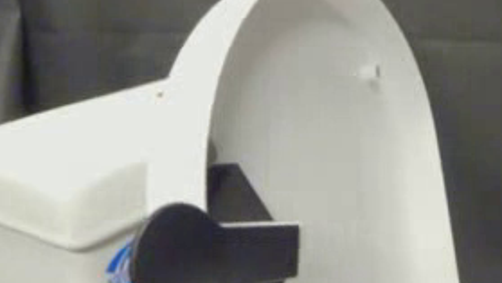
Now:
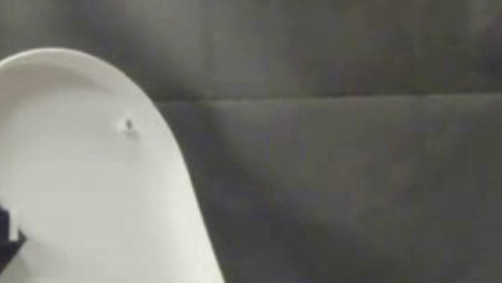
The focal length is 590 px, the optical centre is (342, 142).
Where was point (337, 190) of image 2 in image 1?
out of view
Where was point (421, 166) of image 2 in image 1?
out of view
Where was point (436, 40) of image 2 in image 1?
out of view
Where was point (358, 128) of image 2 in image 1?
out of view
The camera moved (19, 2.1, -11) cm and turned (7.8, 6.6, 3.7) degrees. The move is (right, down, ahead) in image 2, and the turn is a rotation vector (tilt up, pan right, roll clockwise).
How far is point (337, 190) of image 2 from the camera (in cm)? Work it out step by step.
Match in image 1: out of view, so can't triangulate
Depth by eye ≈ 84.5 cm
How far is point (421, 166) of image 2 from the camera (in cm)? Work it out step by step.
Match in image 1: out of view, so can't triangulate
Depth by eye ≈ 84.7 cm
